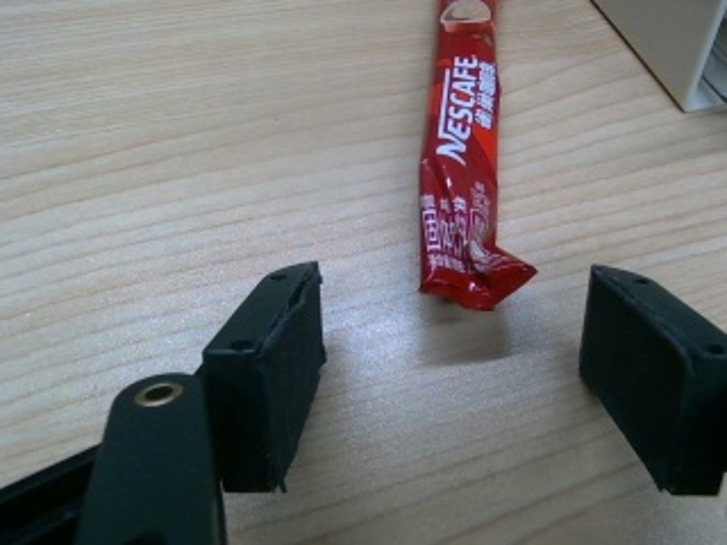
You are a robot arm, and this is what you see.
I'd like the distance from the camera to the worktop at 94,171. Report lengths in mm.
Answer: Maybe 143 millimetres.
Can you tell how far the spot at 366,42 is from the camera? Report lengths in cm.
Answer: Approximately 16.6 centimetres.
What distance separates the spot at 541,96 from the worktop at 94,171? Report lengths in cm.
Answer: Just about 13.2 centimetres.
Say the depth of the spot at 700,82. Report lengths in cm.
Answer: Approximately 14.0 centimetres.
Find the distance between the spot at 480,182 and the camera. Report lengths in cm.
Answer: Estimated at 11.5 centimetres.
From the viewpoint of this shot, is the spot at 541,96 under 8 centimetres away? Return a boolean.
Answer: false
